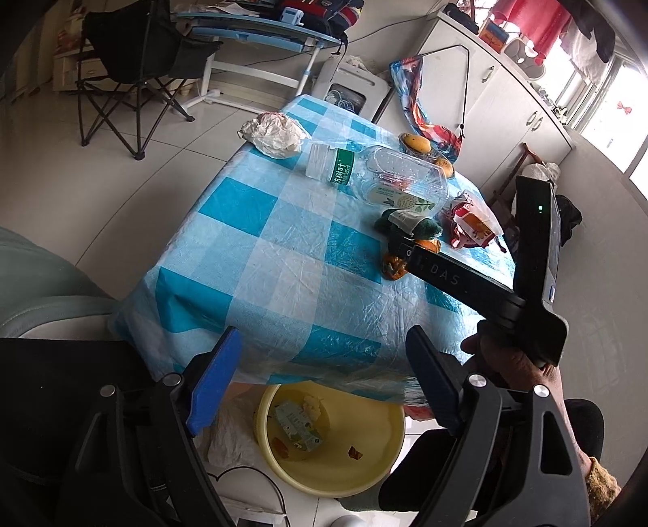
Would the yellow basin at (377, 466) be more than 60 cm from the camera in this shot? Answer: No.
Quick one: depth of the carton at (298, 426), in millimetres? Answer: 433 mm.
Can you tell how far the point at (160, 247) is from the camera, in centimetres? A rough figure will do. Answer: 58 cm.
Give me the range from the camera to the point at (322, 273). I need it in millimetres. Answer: 193 mm.
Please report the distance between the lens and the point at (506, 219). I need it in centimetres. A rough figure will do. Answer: 111 cm.
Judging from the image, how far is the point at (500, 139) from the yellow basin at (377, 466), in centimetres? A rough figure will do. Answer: 160 cm.
